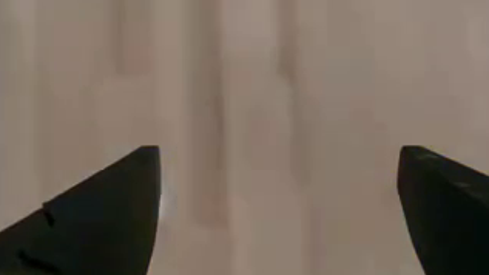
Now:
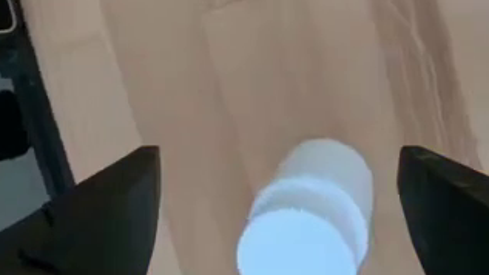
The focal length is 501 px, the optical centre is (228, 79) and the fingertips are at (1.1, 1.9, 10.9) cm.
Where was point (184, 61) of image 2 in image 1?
[78, 106]
